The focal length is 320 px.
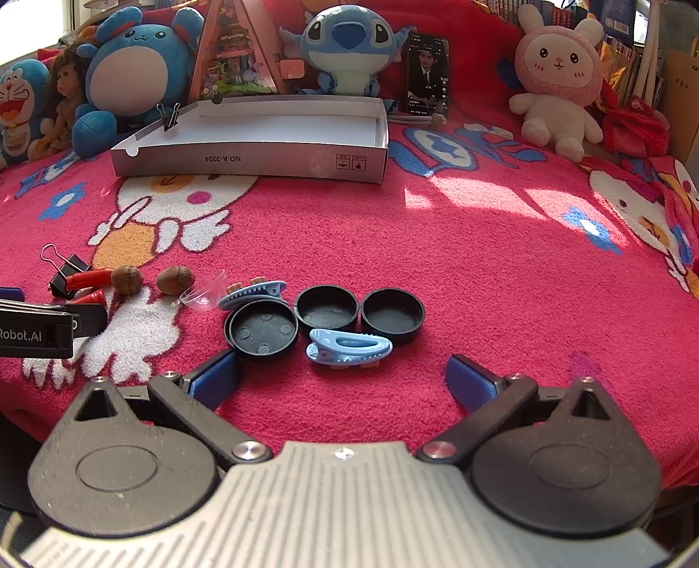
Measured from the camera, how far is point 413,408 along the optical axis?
0.135m

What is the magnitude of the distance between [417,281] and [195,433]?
6.34 inches

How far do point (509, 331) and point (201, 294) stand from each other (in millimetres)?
177

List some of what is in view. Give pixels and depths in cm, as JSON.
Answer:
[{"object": "small binder clip", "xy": [171, 117], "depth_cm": 37.1}, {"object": "blue hair clip", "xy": [348, 348], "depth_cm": 14.6}, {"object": "phone", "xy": [427, 74], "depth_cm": 47.1}, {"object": "pink blanket", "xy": [480, 284], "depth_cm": 19.5}, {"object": "white shallow box", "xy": [245, 159], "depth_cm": 27.7}]

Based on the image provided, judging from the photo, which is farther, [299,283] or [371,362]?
[299,283]

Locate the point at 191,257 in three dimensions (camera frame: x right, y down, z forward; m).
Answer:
(-0.104, -0.014, 0.204)

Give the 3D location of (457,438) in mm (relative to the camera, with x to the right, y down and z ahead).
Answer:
(24, 35, 62)

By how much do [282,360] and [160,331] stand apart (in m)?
0.072

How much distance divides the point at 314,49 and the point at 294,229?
347 mm

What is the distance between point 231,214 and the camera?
0.243m

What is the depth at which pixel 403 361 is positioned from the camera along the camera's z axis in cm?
15.4

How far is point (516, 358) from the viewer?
0.152 metres

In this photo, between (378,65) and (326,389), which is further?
(378,65)

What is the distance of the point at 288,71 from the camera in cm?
44.2

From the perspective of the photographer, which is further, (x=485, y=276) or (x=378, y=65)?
(x=378, y=65)

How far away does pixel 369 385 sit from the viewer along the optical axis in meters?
0.144

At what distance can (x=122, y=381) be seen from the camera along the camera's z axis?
0.429ft

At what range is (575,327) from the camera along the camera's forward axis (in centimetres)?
16.9
